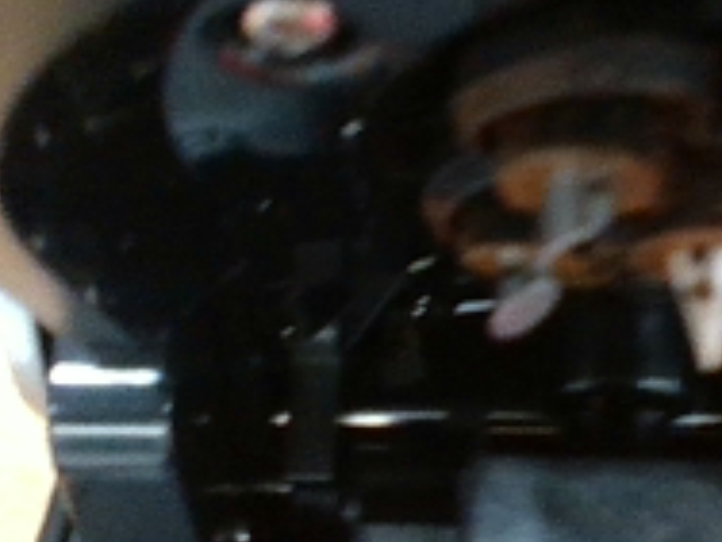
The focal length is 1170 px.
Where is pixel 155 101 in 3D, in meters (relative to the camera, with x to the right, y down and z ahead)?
(-0.012, -0.010, 0.070)

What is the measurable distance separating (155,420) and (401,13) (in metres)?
0.056

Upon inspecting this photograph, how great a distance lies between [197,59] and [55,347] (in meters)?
0.049

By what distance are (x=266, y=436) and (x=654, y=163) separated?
78 millimetres

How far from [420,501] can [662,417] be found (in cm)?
2.6

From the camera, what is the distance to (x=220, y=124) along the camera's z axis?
73 mm

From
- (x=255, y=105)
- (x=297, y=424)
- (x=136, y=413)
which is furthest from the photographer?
(x=297, y=424)

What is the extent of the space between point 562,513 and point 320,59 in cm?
4.0

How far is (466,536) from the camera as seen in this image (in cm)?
8.6

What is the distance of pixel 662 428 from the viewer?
0.389ft

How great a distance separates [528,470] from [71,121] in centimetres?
4.3

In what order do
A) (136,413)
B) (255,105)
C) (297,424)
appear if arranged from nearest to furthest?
(255,105), (136,413), (297,424)

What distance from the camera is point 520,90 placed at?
0.060 m

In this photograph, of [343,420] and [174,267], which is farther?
[343,420]

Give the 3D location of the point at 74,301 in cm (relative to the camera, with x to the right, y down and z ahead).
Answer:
(-1.9, 0.2, 8.2)

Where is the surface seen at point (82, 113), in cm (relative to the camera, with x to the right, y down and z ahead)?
(-1.5, -0.9, 6.6)

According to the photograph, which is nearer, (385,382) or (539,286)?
(539,286)

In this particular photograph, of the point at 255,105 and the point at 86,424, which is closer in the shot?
the point at 255,105

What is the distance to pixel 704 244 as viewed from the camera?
0.069 meters

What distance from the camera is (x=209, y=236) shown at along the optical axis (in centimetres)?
8.8

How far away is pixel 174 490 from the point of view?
10.8cm

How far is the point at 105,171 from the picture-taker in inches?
2.86

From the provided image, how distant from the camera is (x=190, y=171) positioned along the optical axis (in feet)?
0.256
